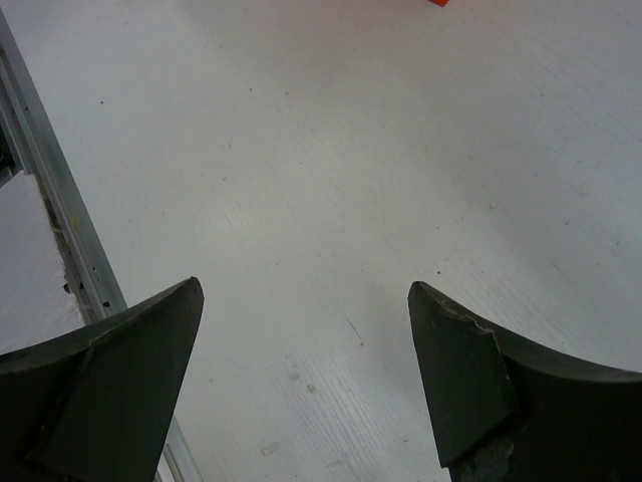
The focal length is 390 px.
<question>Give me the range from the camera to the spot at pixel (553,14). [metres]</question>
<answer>0.294 metres</answer>
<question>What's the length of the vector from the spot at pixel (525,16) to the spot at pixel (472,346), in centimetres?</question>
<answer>31.6 centimetres</answer>
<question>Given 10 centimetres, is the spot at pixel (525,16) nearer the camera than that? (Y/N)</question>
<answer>N</answer>
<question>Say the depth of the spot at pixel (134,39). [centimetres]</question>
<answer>42.8 centimetres</answer>
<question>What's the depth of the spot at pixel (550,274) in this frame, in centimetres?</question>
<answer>25.1 centimetres</answer>
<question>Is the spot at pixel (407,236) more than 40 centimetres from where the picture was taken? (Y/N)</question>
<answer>N</answer>
